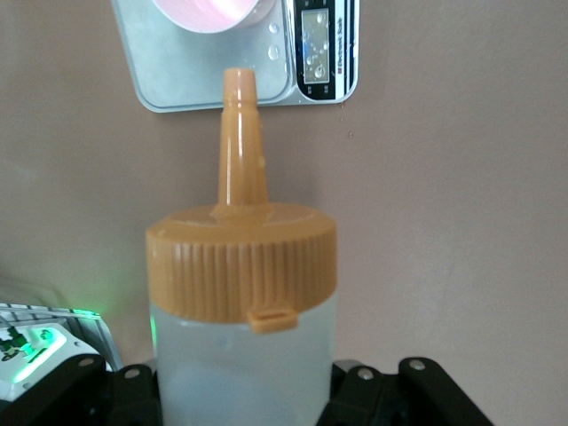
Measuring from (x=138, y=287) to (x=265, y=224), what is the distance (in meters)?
0.298

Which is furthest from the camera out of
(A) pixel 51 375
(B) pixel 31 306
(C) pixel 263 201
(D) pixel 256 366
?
(B) pixel 31 306

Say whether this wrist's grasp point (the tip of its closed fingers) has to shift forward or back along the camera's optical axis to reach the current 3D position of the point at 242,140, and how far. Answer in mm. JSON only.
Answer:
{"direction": "forward", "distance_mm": 171}

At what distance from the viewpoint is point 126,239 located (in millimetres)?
440

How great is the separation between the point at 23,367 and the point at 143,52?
1.580 feet

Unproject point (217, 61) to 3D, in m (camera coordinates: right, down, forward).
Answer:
(-0.057, -0.129, 0.287)

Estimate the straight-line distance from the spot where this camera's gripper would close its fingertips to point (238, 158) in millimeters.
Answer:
219

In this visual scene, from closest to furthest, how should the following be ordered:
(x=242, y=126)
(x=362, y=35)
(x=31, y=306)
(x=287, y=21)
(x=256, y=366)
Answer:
1. (x=256, y=366)
2. (x=287, y=21)
3. (x=362, y=35)
4. (x=242, y=126)
5. (x=31, y=306)

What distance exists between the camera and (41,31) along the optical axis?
1.118 feet

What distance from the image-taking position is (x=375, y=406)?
9.6 centimetres

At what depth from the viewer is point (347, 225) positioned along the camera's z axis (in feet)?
1.222

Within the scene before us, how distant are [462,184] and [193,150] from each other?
0.276 meters

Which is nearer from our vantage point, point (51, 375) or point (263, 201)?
point (51, 375)

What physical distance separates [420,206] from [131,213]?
33.3 cm

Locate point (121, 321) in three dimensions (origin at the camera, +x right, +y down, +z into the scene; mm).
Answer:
(-248, 161, 514)

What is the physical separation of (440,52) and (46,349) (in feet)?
2.099

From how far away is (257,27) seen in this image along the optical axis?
0.270 m

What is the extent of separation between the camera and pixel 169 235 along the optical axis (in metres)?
0.192

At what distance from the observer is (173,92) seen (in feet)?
1.005

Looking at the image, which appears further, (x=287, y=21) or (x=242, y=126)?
(x=242, y=126)

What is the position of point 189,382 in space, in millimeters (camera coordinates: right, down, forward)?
(-30, 52, 105)

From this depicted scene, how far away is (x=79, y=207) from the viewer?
0.431 metres

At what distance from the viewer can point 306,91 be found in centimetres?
30.0

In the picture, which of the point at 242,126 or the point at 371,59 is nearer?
the point at 371,59

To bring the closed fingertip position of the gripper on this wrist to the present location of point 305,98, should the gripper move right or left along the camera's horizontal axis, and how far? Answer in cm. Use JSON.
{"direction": "right", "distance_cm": 2.8}

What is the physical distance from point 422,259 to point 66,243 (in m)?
0.458

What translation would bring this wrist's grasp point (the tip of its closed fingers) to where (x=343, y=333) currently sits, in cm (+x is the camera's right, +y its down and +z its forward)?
(8.4, 9.3, 27.6)
